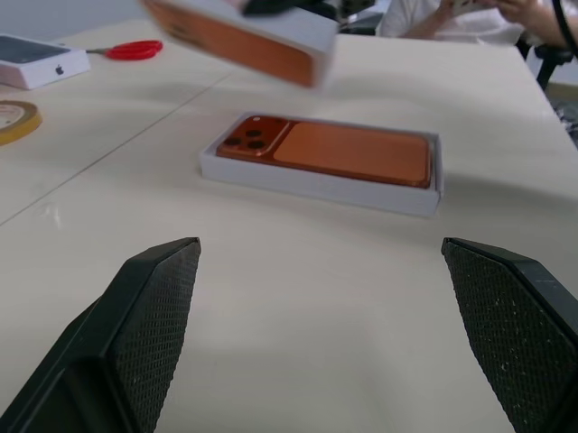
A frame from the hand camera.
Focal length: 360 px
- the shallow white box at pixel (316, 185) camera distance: 252 millimetres
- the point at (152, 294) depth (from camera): 69 millimetres
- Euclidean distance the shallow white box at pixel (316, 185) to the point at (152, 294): 192 millimetres
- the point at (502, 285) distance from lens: 75 millimetres
